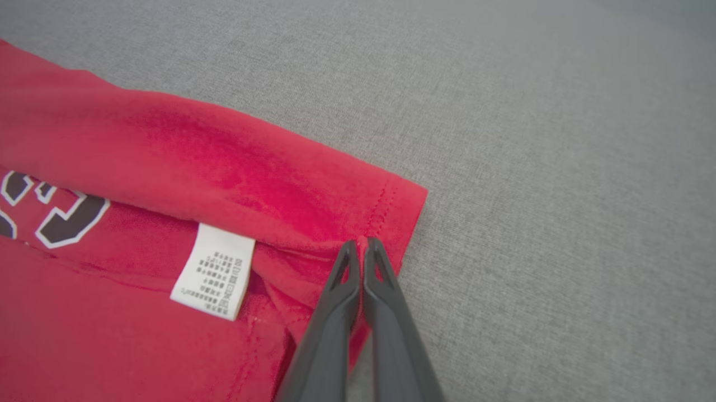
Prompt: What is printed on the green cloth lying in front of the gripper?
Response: The cloth is red rather than green, and it bears dark markings outlined in white.

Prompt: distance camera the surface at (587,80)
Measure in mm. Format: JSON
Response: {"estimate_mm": 161}

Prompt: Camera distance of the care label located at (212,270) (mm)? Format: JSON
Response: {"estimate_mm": 105}

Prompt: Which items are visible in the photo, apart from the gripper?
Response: Folded red fabric, white tag, grey surface

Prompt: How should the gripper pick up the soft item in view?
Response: Pinch an edge and lift gently

